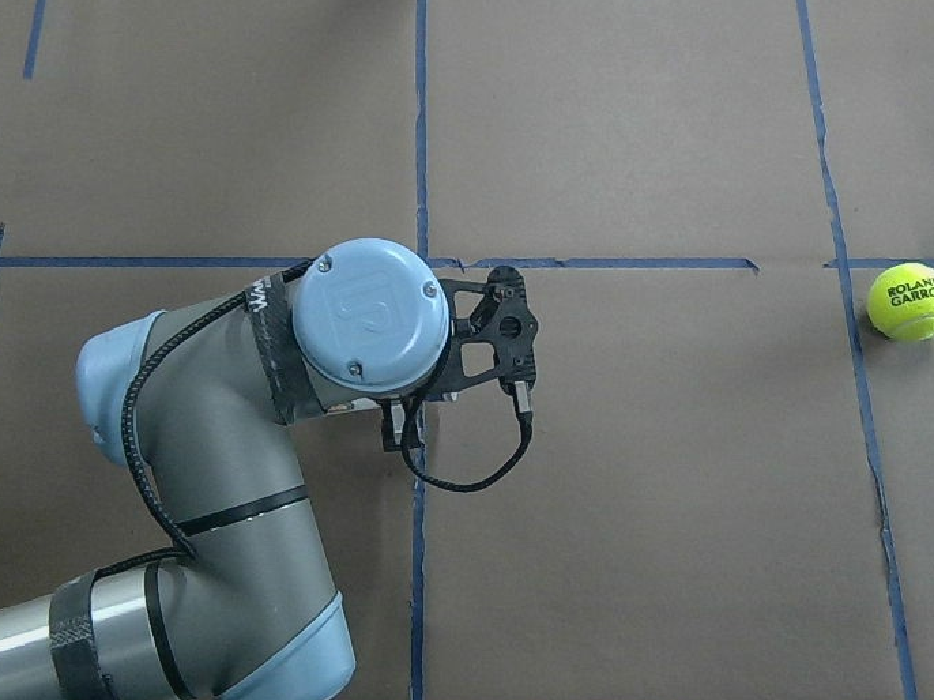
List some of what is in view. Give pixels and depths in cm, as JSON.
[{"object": "yellow tennis ball", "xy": [906, 301], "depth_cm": 82.2}]
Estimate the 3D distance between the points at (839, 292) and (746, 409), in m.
0.153
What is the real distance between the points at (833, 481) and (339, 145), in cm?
55.7
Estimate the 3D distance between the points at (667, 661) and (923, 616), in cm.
21.9
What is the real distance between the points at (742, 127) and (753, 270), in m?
0.157
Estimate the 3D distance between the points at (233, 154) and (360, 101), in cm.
13.9
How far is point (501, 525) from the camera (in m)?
0.810
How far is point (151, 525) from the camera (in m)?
0.809
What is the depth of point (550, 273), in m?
0.893
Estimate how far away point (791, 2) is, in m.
1.012
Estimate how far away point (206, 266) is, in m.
0.894
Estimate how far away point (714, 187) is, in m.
0.929
